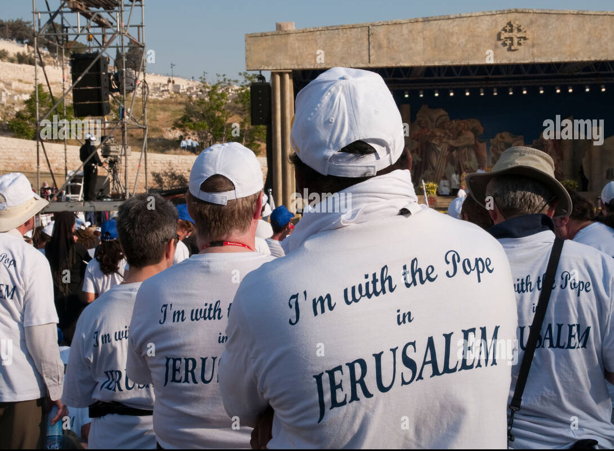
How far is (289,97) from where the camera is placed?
21283 millimetres

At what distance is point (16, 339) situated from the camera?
331 centimetres

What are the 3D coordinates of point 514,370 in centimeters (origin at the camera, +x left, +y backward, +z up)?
(-72, -219, -50)

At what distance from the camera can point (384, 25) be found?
20886 mm

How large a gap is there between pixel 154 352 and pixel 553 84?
23175 millimetres

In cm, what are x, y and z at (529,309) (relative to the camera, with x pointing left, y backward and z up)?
(-77, -221, -29)

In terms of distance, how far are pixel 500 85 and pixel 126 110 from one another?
45.3ft

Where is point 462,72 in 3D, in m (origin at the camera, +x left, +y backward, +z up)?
(-5.57, -22.83, 5.49)

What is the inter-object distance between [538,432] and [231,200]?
1328 millimetres

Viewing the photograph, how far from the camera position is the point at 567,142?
24974mm

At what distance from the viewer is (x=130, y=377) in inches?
90.3

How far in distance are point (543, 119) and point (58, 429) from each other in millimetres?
23935

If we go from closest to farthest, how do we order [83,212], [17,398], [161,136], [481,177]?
[481,177], [17,398], [83,212], [161,136]

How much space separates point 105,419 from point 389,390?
1644 millimetres

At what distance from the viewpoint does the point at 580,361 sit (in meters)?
2.15

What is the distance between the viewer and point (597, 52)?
20.2m

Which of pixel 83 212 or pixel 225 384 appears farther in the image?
pixel 83 212

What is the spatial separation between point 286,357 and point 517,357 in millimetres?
1155

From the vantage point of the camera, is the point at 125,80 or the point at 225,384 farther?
the point at 125,80

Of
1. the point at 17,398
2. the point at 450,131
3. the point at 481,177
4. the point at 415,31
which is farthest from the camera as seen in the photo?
the point at 450,131

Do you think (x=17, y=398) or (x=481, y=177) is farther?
(x=17, y=398)

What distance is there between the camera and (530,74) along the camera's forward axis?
22059 millimetres

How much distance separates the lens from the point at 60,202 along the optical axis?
13110 mm
